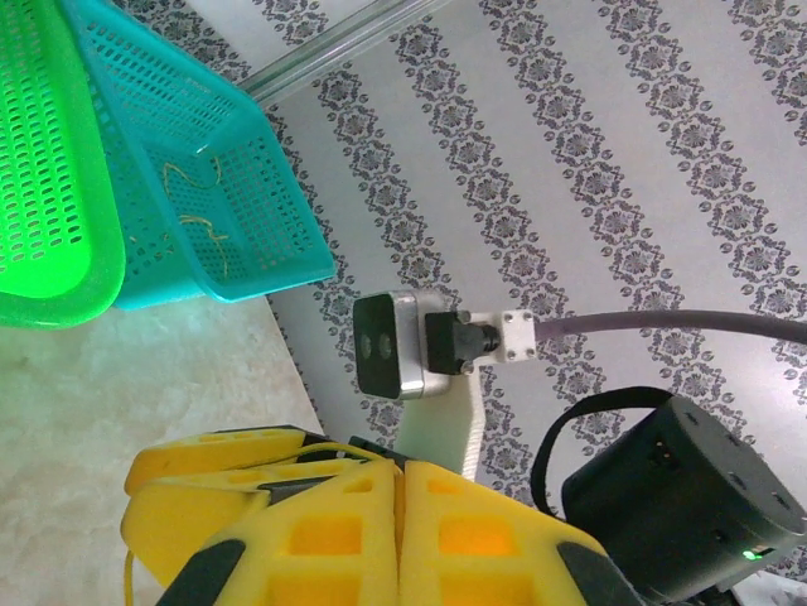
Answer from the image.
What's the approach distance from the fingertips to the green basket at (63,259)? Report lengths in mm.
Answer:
196 mm
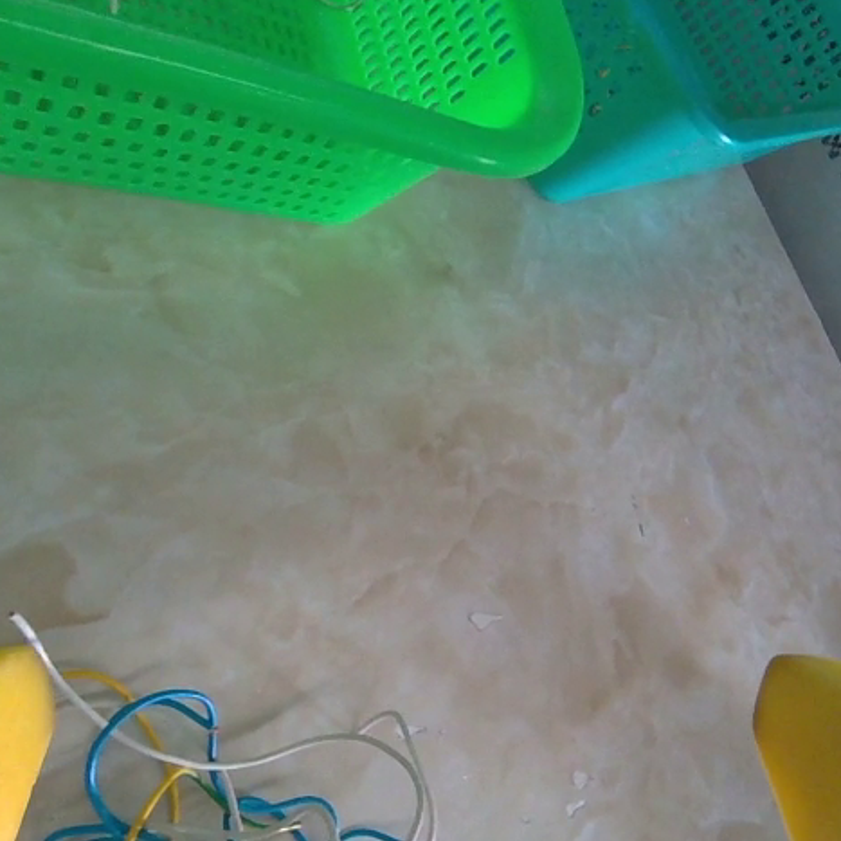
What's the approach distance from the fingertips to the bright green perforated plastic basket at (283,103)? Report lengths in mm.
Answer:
113 mm
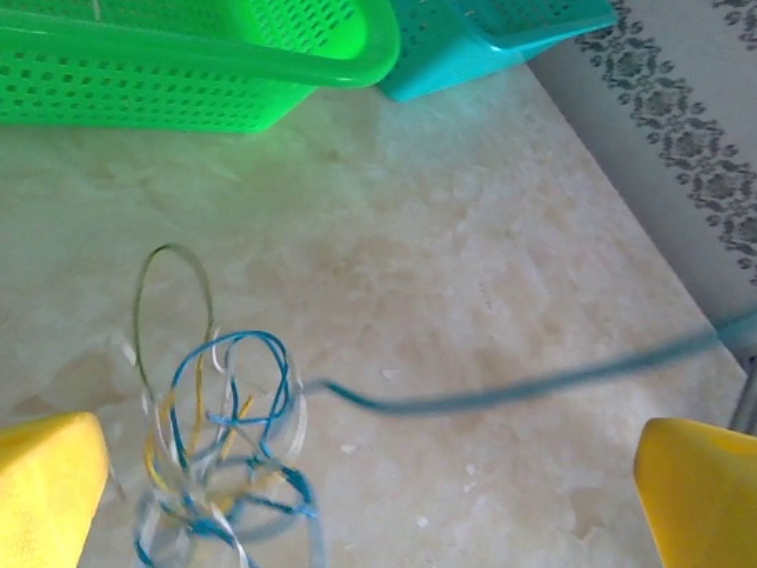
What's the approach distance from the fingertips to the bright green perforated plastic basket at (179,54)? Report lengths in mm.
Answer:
147 mm
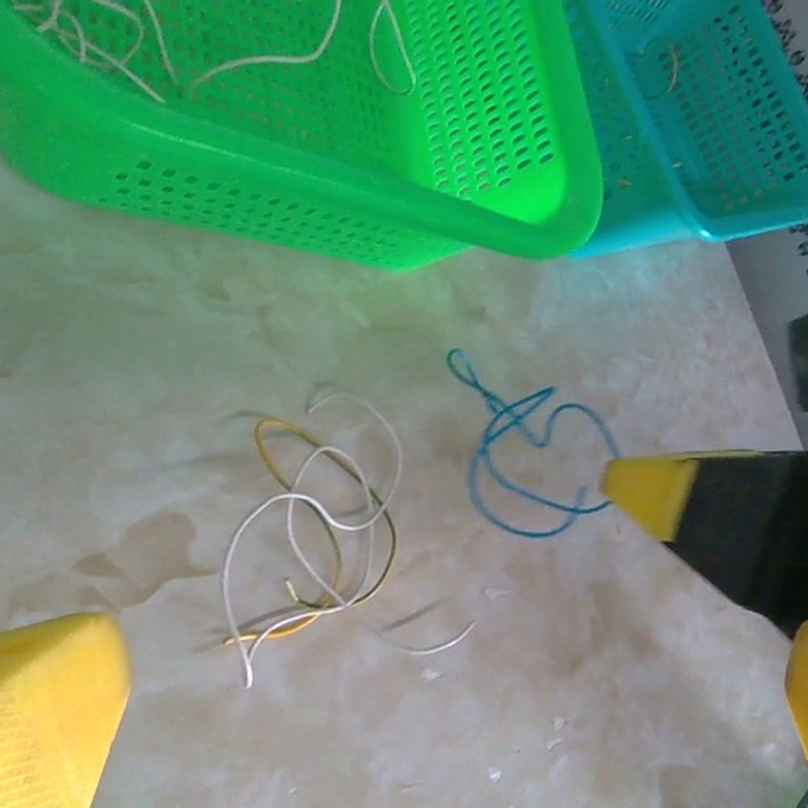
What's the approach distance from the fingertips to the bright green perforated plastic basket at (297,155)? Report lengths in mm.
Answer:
137 mm
